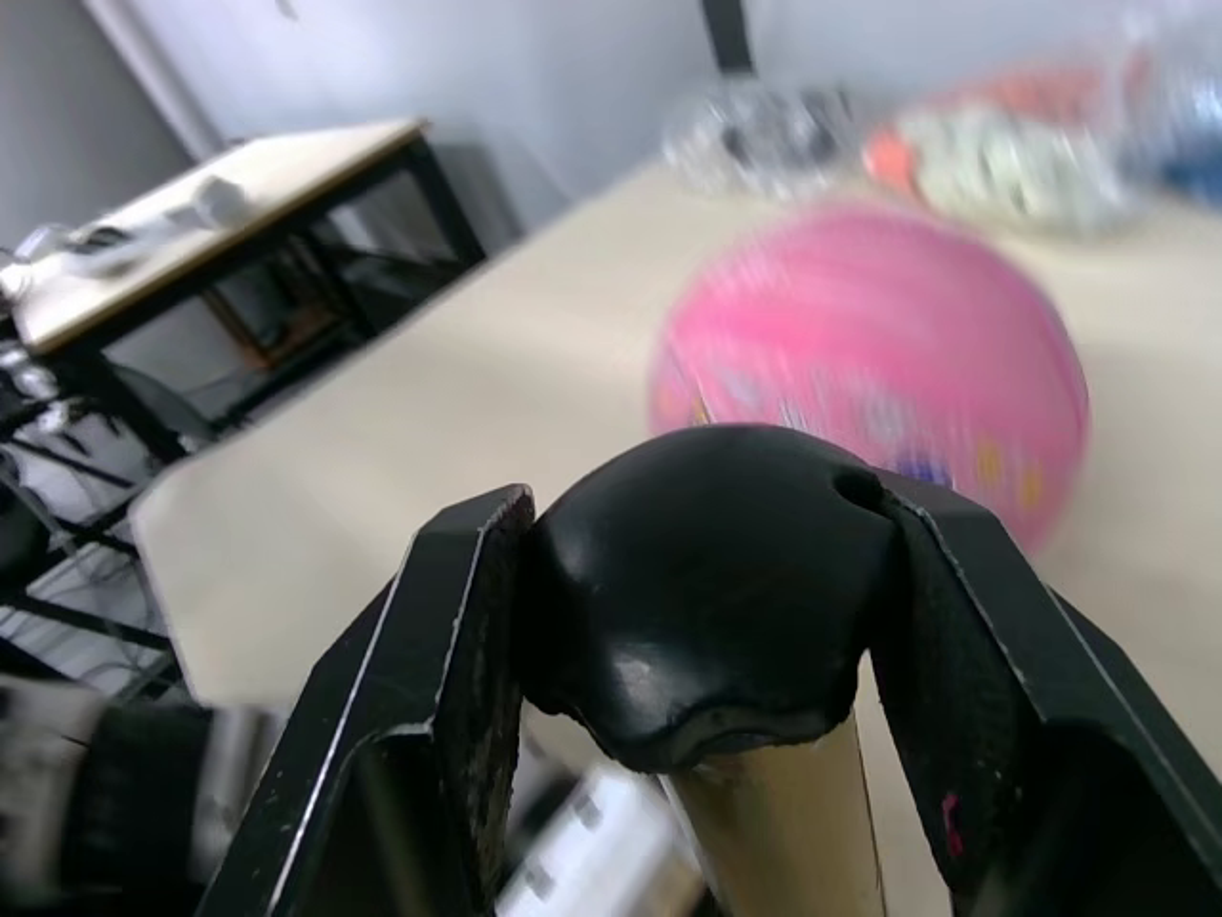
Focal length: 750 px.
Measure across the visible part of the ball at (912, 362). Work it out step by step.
True size ≈ 15.7 cm
Endpoints: (689, 292), (1087, 417)
Size in pixels = √((1087 - 689)² + (417 - 292)²) = 417 px
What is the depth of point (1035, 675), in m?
0.059
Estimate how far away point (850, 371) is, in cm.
25.1
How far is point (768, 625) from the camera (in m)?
0.070
